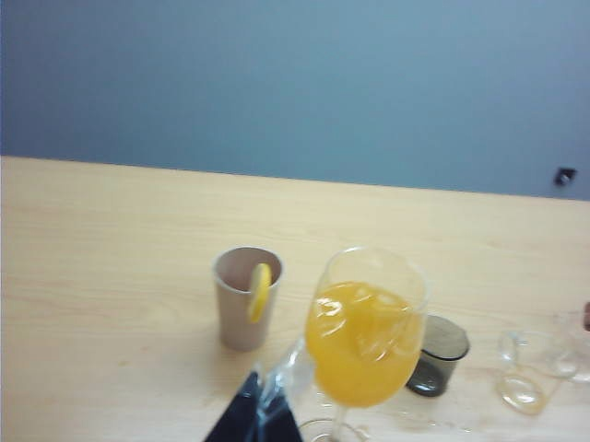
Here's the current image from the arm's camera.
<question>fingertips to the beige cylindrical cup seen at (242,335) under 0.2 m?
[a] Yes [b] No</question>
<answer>b</answer>
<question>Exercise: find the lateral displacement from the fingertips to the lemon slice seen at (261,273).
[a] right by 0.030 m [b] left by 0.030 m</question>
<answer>b</answer>
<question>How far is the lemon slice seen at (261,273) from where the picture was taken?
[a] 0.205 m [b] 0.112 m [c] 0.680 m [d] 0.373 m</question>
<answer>d</answer>
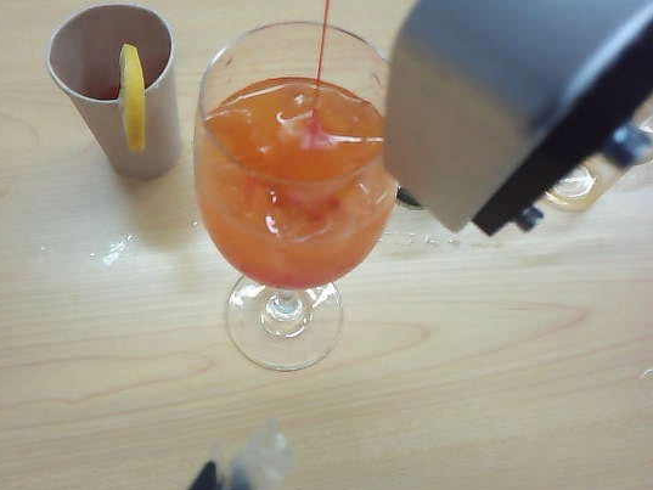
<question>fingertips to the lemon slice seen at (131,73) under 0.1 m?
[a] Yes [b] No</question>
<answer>b</answer>
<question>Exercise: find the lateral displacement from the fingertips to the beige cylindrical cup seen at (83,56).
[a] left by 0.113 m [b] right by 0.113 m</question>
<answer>a</answer>
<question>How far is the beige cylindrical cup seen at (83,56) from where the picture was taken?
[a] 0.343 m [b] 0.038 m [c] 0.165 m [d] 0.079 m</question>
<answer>a</answer>
